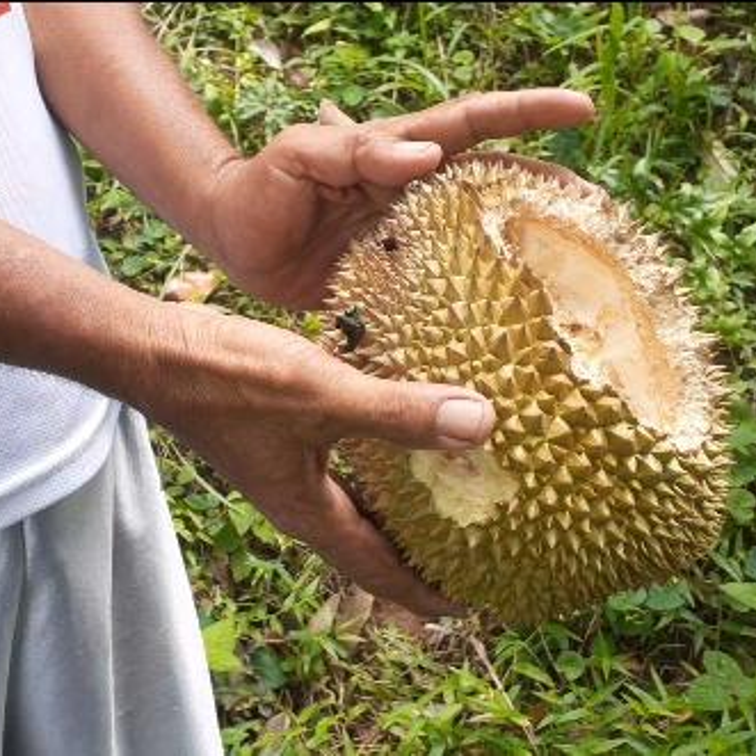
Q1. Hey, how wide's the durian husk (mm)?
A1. 163 millimeters

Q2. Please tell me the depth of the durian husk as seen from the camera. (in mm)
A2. 1029 millimeters

